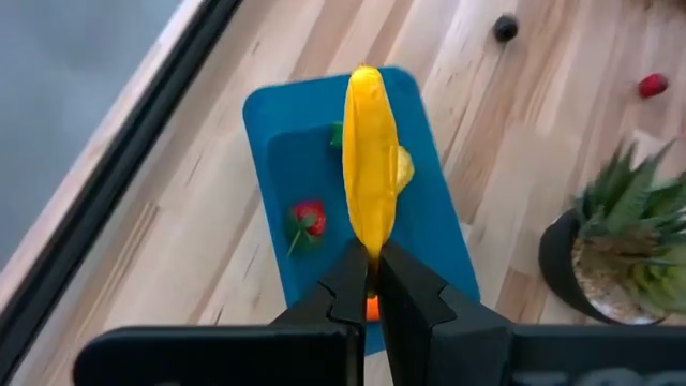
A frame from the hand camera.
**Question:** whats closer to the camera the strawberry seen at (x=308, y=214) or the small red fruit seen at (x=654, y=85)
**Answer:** The strawberry.

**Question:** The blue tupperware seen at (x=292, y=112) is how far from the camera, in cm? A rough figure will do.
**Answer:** 27 centimeters.

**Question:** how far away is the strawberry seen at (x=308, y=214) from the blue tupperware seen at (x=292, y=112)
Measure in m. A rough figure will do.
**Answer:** 0.08 meters.

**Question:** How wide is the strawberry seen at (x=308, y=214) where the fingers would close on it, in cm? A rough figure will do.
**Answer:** 3 centimeters.

